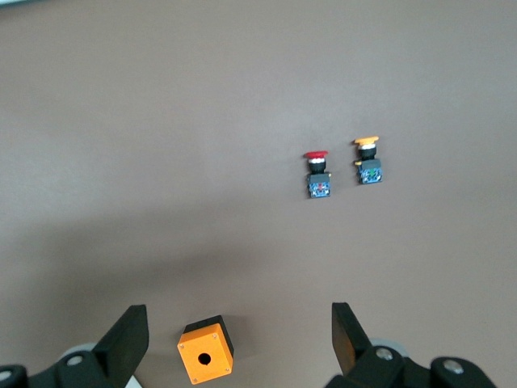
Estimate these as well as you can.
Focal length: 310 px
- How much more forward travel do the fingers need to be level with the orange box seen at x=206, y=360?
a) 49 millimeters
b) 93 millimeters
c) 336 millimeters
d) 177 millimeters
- c
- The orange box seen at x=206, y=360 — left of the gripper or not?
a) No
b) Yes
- b
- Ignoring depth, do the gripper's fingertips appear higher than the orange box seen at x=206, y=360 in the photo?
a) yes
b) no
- a
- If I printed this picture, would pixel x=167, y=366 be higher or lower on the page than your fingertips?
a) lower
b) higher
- a
